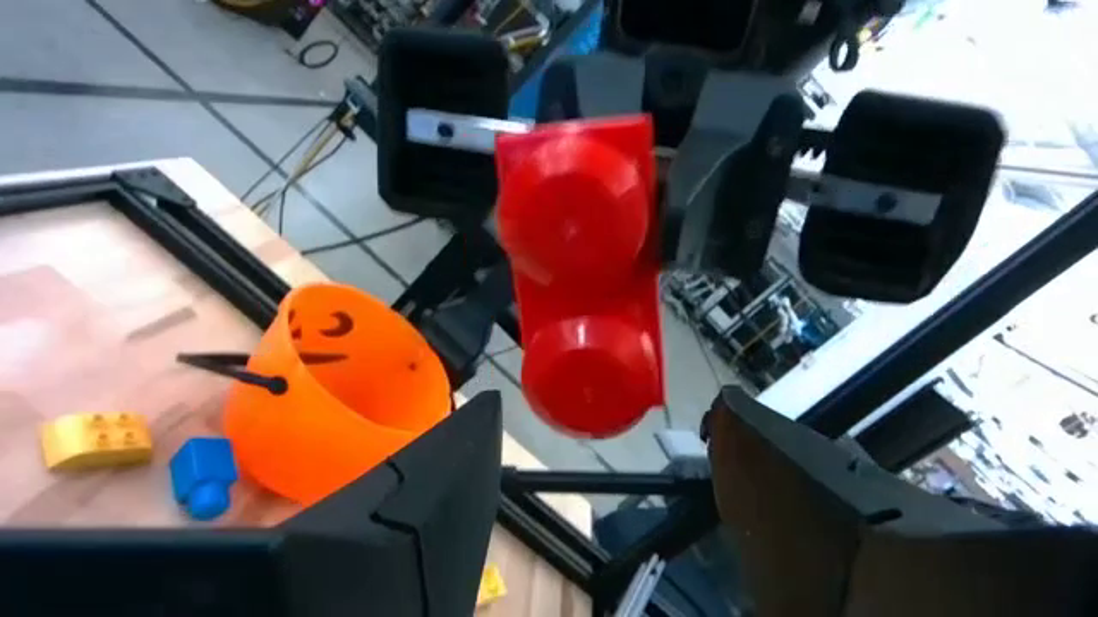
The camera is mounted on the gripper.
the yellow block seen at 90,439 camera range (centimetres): 37.9
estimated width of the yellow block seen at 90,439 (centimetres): 3.7
